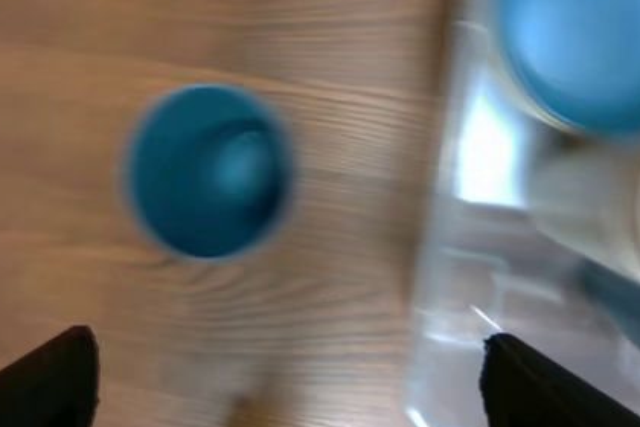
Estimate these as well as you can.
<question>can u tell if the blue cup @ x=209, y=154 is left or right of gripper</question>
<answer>Left.</answer>
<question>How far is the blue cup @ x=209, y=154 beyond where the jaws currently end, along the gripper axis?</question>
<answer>27.7 cm.</answer>
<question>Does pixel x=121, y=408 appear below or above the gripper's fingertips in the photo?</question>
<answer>Below.</answer>
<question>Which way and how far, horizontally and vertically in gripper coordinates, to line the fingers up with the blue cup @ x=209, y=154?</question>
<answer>Left: 6.5 cm, then down: 7.9 cm.</answer>
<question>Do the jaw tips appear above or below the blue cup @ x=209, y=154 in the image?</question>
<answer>Below.</answer>
